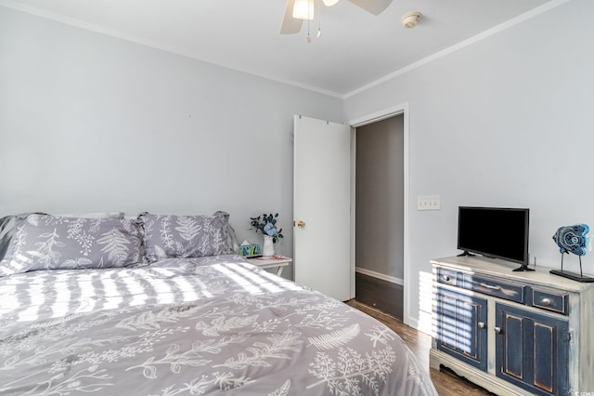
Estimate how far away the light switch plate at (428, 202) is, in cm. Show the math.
Edge pixels: (416, 203), (440, 202)
Real size ≈ 22.3 cm
Size in the image = sqrt((440 - 416)^2 + (203 - 202)^2) = 24 px
Focal length ≈ 300 px
Depth = focal length * real size / size in the image = 300 * 22.3 / 24 = 278.8 cm
